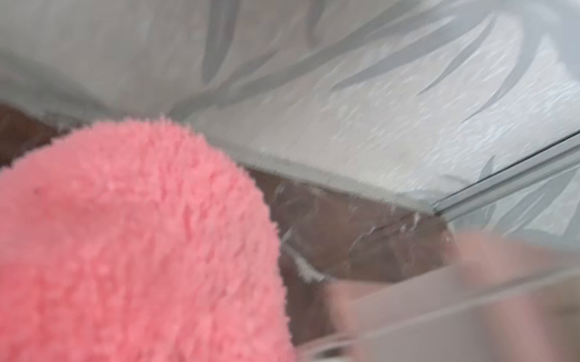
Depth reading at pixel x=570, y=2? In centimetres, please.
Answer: 47 centimeters
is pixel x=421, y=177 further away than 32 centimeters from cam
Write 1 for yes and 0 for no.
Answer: 1
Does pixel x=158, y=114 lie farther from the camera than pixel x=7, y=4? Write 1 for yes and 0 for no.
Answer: 1
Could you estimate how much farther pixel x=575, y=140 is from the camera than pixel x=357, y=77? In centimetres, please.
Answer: 31 centimeters
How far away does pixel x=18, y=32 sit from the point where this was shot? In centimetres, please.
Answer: 26 centimeters
